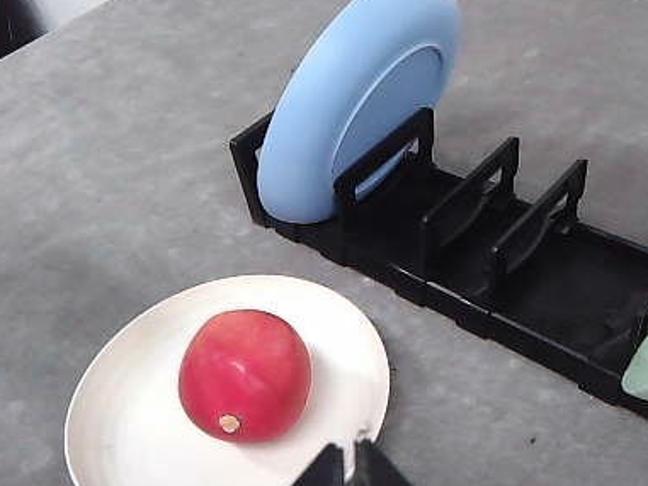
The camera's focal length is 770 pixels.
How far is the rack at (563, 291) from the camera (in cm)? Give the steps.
Physical size ~ 13.0 cm
Edge pixels: (488, 337), (580, 160)
Apparent size = sqrt((580 - 488)**2 + (337 - 160)**2) = 199 px
Depth = focal length * physical size / apparent size = 770 * 13.0 / 199 = 50.3 cm
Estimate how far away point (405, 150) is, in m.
0.58
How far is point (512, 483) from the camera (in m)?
0.43
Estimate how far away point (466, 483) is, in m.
0.43
